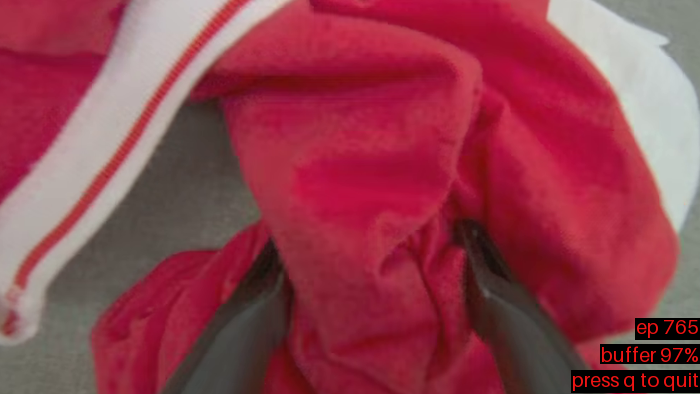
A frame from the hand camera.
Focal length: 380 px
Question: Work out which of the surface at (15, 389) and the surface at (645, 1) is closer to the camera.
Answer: surface at (15, 389)

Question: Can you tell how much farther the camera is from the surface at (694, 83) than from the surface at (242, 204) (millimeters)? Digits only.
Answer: 32

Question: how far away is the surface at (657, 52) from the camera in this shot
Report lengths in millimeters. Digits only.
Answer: 163

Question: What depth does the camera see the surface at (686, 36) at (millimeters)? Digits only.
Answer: 174

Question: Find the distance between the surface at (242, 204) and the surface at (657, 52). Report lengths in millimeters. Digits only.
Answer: 196

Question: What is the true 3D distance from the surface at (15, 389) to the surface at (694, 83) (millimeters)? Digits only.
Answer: 288

